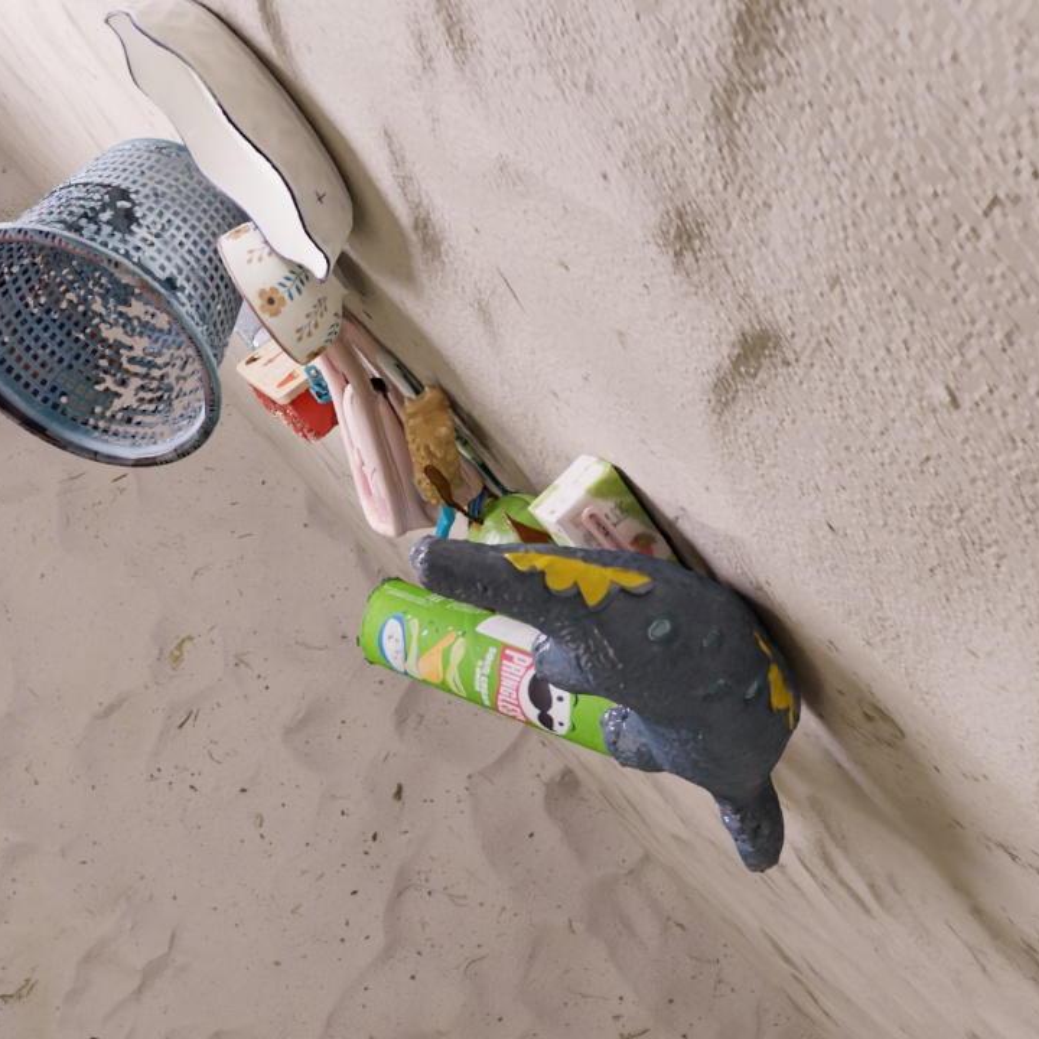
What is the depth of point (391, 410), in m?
1.15
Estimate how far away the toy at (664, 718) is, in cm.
79.5
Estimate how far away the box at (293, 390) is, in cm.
134.4
